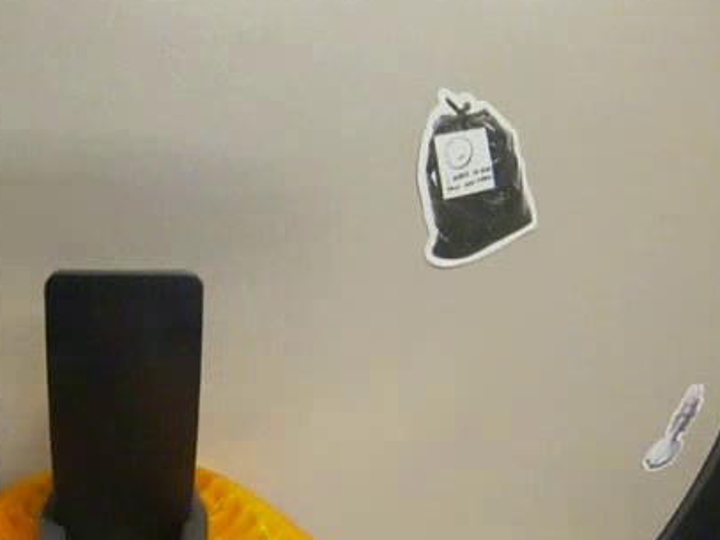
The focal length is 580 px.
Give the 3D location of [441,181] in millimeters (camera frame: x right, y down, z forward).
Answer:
(24, -28, 165)

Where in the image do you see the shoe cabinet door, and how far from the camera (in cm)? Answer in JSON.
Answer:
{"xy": [326, 94], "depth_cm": 14.9}

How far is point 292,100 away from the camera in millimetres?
146

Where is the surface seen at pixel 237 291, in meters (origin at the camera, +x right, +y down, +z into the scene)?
(-0.031, 0.006, 0.148)

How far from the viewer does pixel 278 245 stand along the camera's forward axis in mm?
151

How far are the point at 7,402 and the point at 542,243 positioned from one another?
16.6cm

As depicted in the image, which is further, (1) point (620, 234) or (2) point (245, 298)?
(1) point (620, 234)

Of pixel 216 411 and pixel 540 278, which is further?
pixel 540 278

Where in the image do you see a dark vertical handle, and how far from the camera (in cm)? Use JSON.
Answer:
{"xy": [126, 411], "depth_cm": 10.5}

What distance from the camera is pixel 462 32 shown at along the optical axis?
0.161 m

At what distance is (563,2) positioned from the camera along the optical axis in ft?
0.575

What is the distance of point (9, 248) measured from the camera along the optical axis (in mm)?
123

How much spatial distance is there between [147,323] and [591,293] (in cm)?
15.5

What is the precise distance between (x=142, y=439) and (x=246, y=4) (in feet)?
0.409

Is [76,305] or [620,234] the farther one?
[620,234]

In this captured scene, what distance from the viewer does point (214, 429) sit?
0.152 meters

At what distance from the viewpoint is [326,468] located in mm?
169

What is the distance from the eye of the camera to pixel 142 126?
13.2 centimetres
